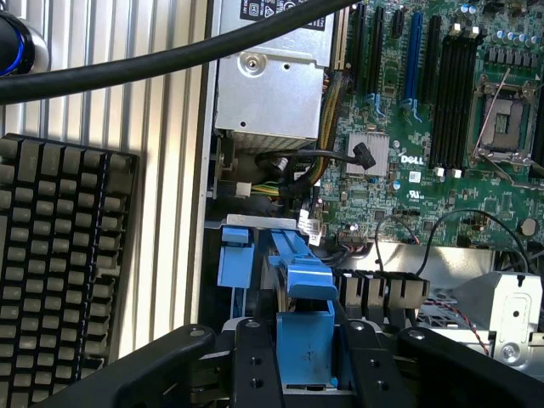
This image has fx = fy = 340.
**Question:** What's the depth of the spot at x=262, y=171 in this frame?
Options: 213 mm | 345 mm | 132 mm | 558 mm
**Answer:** 345 mm

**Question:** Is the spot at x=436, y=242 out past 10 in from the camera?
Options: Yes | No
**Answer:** Yes

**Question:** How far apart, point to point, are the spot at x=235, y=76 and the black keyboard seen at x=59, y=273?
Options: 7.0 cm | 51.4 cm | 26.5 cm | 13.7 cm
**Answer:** 26.5 cm

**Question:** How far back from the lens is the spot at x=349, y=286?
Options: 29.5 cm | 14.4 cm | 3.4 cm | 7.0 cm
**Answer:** 29.5 cm

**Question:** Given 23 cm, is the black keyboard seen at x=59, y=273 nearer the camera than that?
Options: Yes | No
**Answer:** No

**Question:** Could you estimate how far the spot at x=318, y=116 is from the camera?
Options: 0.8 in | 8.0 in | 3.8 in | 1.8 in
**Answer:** 8.0 in

